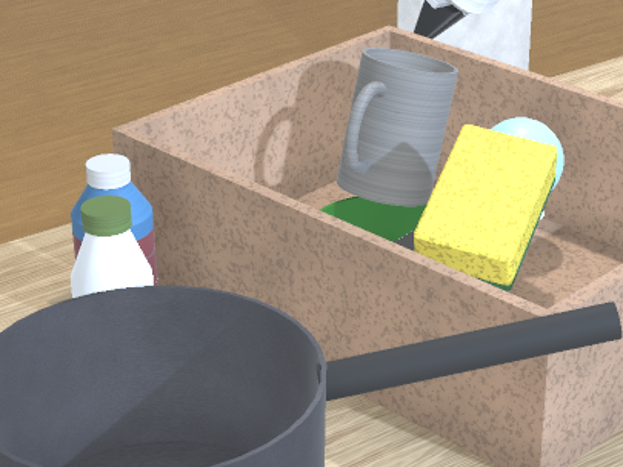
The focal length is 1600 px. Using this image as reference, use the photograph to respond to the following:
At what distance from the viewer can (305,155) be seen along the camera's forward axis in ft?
4.346

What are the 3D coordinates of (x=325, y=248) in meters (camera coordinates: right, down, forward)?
(0.009, 0.010, 1.049)

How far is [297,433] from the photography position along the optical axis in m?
0.845

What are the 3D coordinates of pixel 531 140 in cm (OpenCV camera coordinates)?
(15.9, -6.7, 115.1)

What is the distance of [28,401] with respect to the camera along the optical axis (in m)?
0.964

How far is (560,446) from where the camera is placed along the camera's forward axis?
0.983 meters

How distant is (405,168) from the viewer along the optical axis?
1.230m

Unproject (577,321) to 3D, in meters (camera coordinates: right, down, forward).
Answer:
(0.149, 0.049, 0.886)

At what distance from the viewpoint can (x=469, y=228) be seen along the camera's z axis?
1107mm

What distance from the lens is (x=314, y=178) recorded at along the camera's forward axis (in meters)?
1.343

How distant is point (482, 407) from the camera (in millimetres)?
993

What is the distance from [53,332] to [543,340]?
11.57 inches

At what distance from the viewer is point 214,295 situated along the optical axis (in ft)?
3.190
